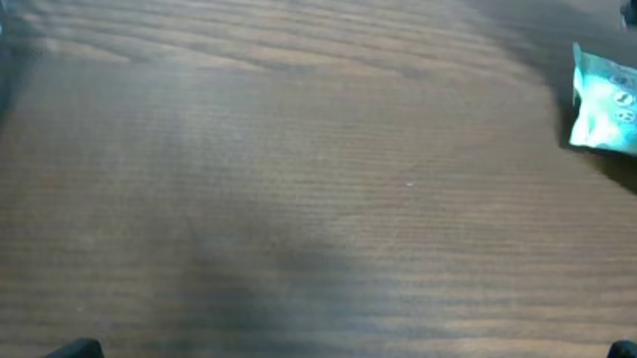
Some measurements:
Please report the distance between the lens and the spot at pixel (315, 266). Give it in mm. 230 mm.
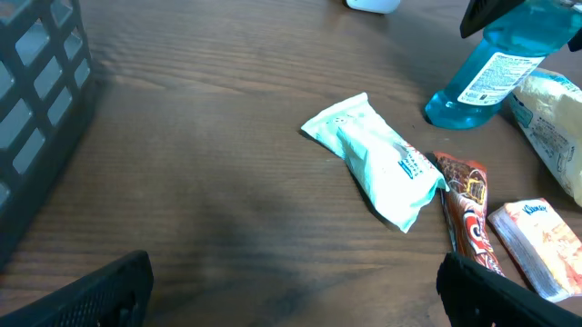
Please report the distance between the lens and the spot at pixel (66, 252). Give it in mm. 181 mm.
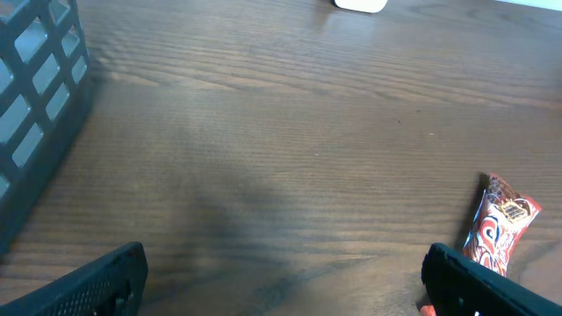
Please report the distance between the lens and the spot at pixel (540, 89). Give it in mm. 427 mm.
